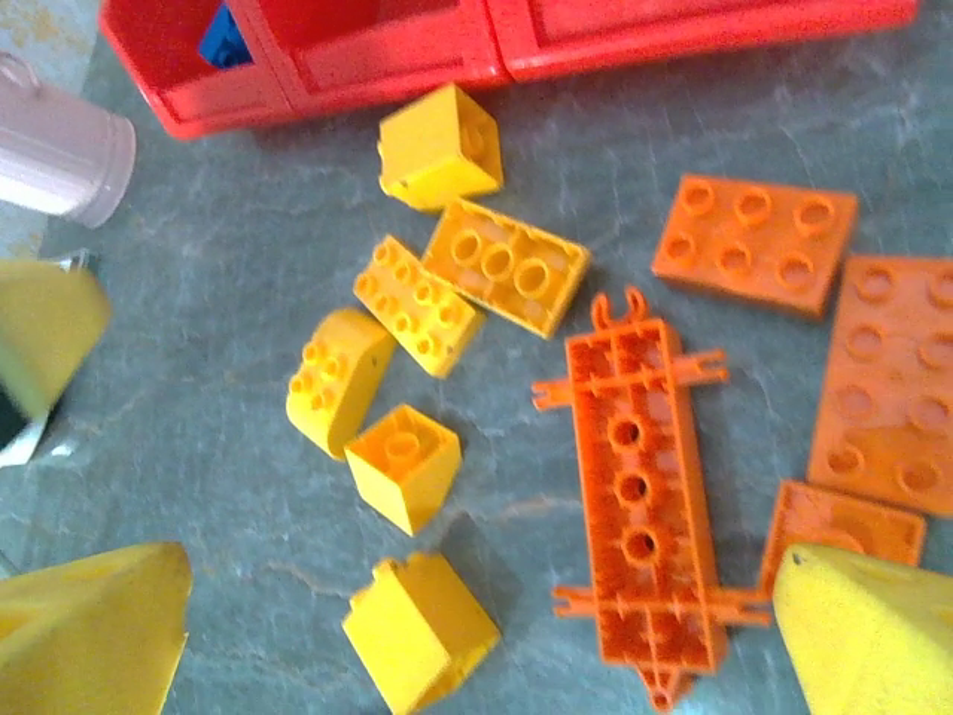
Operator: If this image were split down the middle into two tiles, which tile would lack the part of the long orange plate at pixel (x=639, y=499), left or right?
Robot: Left
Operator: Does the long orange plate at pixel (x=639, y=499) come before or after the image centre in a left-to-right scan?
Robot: After
